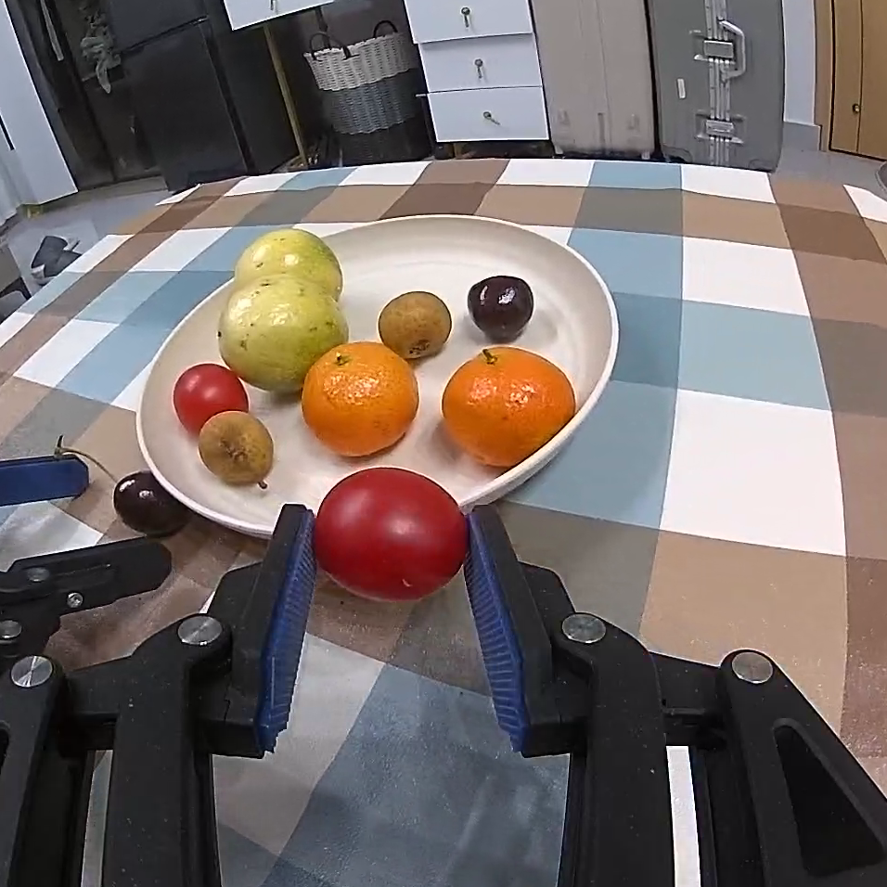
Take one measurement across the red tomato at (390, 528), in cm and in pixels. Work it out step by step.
Real size ≈ 3.0 cm
Opposite edges: (390, 468), (390, 600)
Size in pixels = 600 − 468 = 132 px
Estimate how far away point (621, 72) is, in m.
1.47
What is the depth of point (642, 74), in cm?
143.7
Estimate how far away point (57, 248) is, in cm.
228.9
